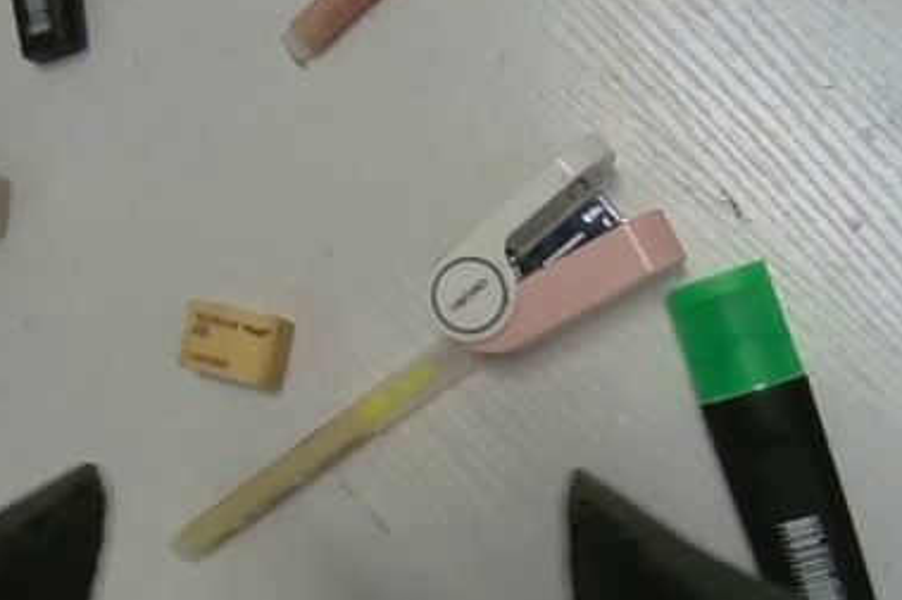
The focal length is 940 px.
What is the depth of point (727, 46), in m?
0.254
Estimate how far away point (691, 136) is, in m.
0.258
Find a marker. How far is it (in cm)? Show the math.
Pixel: (755, 394)
Edge pixels: (727, 477), (826, 444)
Span in pixels = sqrt((826 - 727)**2 + (477 - 444)**2) = 104 px
True span ~ 2.6 cm
Depth = focal length * true span / span in pixels = 940 * 2.6 / 104 = 23.5 cm
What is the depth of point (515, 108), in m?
0.274
